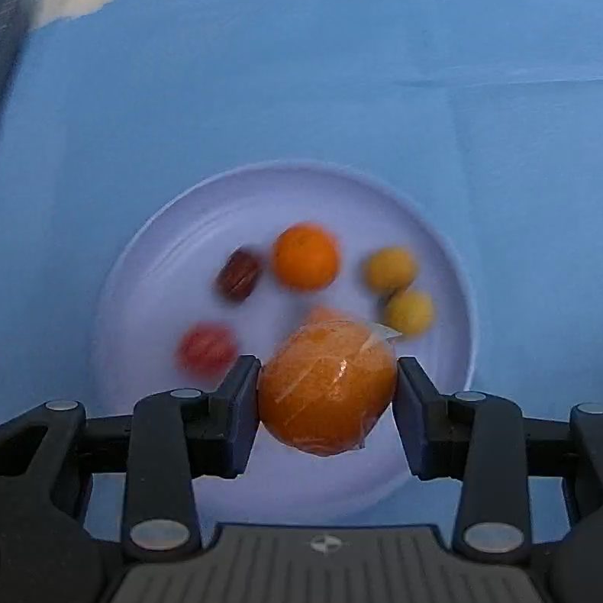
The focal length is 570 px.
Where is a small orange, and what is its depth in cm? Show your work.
Location: (302, 254)
Opposite edges: (272, 256), (339, 256)
Span in the image = 339 - 272 = 67 px
True span ≈ 3.6 cm
Depth = focal length * true span / span in the image = 570 * 3.6 / 67 = 30.6 cm
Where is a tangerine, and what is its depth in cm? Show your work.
Location: (328, 385)
Opposite edges: (276, 353), (378, 418)
Span in the image = sqrt((378 - 276)^2 + (418 - 353)^2) = 121 px
True span ≈ 3.0 cm
Depth = focal length * true span / span in the image = 570 * 3.0 / 121 = 14.1 cm
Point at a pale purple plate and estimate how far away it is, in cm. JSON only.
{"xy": [162, 282], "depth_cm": 31.4}
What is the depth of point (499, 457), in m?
0.080
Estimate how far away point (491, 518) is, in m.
0.064
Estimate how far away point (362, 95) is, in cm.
39.1
